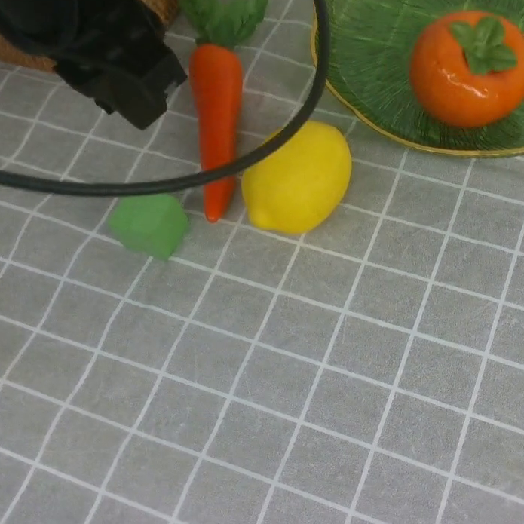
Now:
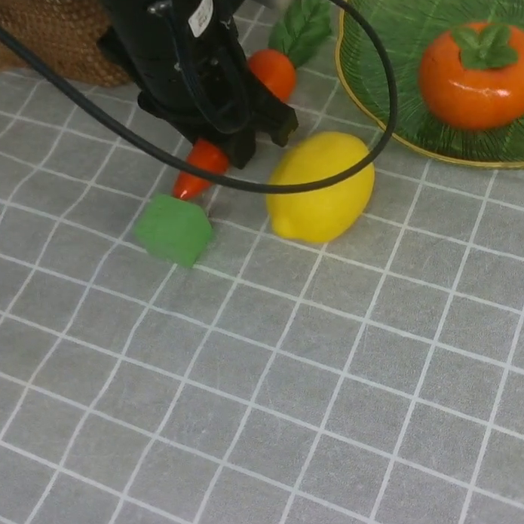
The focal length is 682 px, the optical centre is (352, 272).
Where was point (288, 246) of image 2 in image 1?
[265, 237]
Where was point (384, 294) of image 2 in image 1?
[362, 284]
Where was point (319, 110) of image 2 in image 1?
[295, 99]
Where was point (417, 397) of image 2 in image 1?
[396, 387]
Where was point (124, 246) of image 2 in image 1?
[99, 239]
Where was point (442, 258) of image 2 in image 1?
[421, 247]
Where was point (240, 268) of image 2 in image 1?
[217, 260]
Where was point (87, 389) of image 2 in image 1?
[63, 384]
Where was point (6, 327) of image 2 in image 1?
out of view
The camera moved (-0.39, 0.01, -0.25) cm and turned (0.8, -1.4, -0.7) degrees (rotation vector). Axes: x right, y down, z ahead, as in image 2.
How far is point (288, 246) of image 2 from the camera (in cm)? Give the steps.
In image 1: (265, 237)
Lens distortion: small
Corrected for the turn = (265, 237) rotated by (-0.8, 1.4, 0.7) degrees = (282, 246)
Parallax in x = 282 - 288 = -6 px, too small to triangulate
Estimated depth ≈ 49.4 cm
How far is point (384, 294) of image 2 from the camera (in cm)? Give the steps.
In image 1: (362, 284)
Lens distortion: small
Corrected for the turn = (362, 284) rotated by (-0.8, 1.4, 0.7) degrees = (378, 294)
Parallax in x = 378 - 384 = -6 px, too small to triangulate
Estimated depth ≈ 47.0 cm
